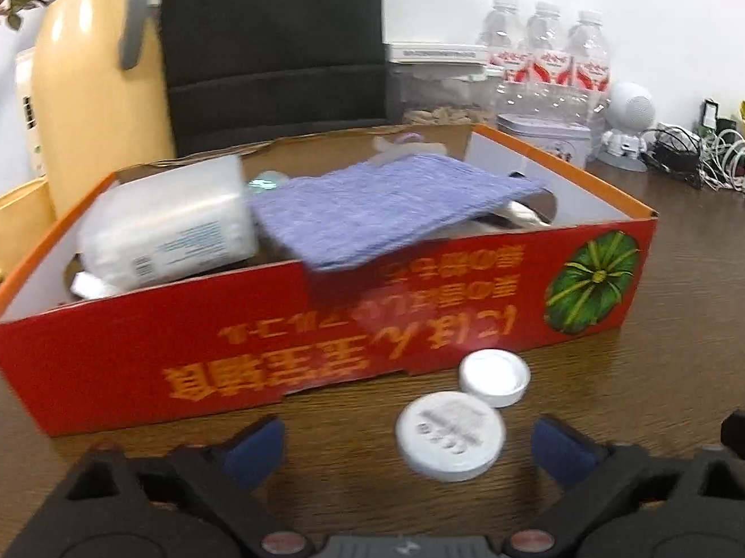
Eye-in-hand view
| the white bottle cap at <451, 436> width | 4.1 cm |
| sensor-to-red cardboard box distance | 15.0 cm |
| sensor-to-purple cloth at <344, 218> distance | 15.1 cm |
